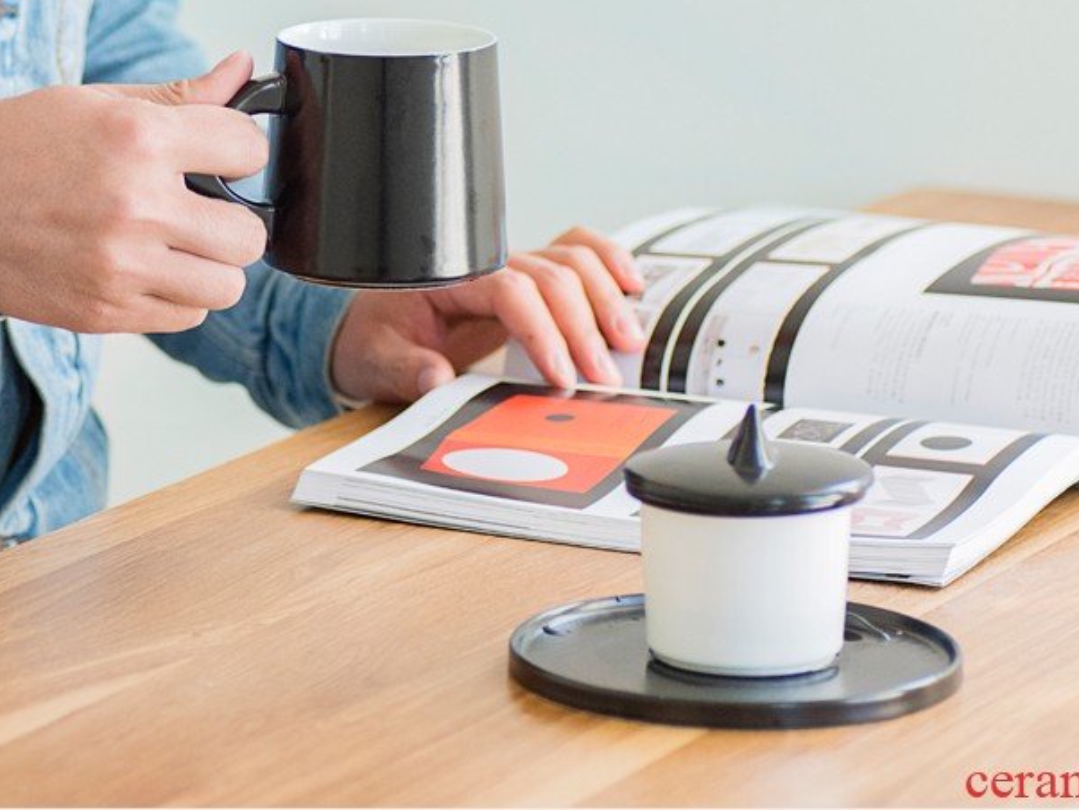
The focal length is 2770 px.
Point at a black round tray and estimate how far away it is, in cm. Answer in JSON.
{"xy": [667, 694], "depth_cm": 83.0}
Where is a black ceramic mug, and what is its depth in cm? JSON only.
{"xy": [380, 153], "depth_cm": 93.4}
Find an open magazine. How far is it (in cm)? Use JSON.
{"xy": [837, 373], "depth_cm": 110.2}
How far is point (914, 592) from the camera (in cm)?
92.2
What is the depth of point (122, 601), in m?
0.93
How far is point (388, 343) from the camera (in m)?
1.16
